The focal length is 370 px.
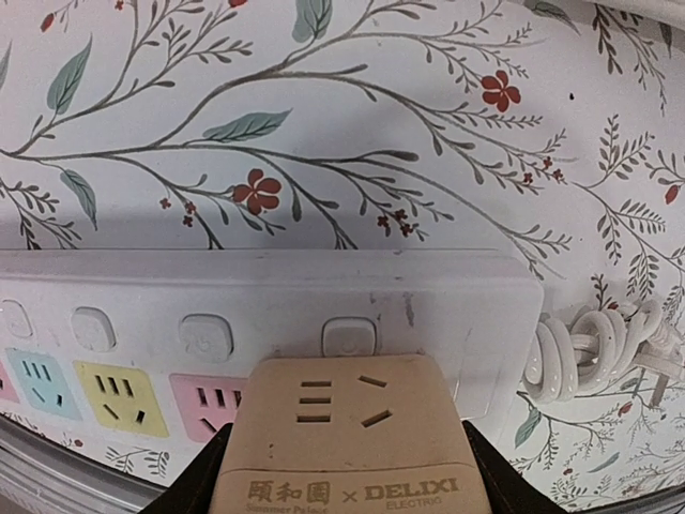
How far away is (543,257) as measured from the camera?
0.127 m

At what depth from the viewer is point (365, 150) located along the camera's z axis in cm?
11.2

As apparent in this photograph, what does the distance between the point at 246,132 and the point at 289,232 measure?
1.42 inches

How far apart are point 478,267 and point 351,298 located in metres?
0.042

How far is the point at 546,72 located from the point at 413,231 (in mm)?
76

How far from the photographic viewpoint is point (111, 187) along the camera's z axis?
0.371 feet

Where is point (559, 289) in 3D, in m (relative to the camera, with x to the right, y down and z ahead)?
(0.088, 0.014, 0.132)

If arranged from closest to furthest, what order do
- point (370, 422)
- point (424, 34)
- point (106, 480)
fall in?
point (370, 422) → point (424, 34) → point (106, 480)

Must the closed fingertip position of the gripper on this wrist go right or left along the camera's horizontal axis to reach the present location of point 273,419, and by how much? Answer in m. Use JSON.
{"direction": "left", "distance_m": 0.018}

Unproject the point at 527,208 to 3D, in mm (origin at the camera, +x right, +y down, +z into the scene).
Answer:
(66, -17, 120)

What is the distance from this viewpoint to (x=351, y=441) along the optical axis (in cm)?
7.2

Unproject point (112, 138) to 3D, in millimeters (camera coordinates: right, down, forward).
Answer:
(-82, -41, 107)

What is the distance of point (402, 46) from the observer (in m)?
0.101

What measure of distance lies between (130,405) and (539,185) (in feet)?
0.554

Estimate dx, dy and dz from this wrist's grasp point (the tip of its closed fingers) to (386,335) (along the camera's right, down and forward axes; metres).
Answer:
(0.011, -0.030, 0.008)

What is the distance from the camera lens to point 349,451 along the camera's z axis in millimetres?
70

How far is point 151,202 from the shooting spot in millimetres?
116

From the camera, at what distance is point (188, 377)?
10.4 centimetres

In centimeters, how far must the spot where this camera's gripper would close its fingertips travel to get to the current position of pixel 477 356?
4.7

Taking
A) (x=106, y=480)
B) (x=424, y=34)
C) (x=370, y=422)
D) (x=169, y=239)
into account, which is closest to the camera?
(x=370, y=422)

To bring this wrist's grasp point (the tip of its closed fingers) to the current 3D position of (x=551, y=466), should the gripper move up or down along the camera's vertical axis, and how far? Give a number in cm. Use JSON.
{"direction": "down", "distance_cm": 7.9}

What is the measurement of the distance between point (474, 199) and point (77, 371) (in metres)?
0.156

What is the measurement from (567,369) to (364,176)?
11.2 cm

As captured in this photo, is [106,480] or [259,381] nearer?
[259,381]

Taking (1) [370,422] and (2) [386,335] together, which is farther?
(2) [386,335]

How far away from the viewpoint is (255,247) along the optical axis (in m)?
0.122
